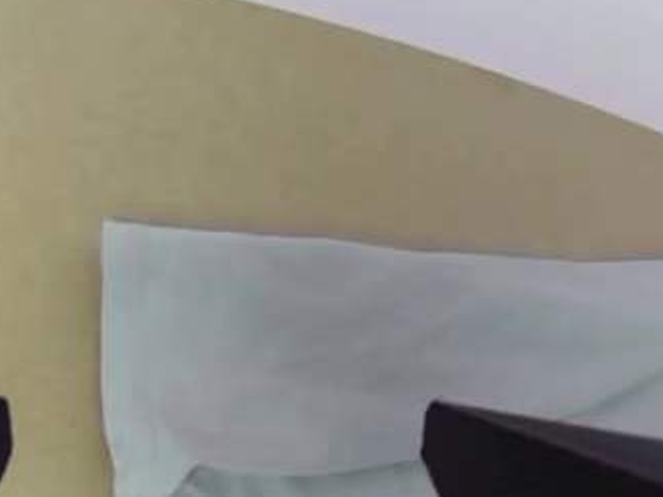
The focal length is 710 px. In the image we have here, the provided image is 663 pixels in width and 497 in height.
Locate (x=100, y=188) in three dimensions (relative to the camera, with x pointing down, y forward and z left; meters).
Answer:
(-0.030, 0.334, 0.113)

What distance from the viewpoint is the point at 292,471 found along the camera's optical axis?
291mm

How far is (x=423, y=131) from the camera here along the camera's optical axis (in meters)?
0.47

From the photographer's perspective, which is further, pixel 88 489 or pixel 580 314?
pixel 580 314

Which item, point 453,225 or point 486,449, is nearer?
point 486,449

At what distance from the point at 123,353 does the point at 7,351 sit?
4.9 cm

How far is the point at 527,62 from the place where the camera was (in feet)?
1.91

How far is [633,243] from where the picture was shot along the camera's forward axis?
0.52 meters

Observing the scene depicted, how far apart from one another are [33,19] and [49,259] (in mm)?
168

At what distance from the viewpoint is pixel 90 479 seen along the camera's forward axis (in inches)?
10.09

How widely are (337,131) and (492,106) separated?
0.16 metres

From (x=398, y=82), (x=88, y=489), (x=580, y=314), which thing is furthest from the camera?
(x=398, y=82)

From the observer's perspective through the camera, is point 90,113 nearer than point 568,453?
No

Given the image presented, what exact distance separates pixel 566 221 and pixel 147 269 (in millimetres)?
315

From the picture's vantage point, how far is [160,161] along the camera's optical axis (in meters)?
0.36

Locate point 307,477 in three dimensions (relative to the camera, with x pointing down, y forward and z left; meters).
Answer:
(0.100, 0.296, 0.009)

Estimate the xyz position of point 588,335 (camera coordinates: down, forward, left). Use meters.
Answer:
(0.054, 0.424, -0.163)

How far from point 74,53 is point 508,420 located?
35.7cm

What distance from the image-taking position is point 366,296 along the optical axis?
0.35 m

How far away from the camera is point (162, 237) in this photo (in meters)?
0.32

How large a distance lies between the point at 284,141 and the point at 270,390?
162 millimetres

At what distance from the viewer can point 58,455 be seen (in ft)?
0.84

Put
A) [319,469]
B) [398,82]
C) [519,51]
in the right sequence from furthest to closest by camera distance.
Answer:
[519,51], [398,82], [319,469]
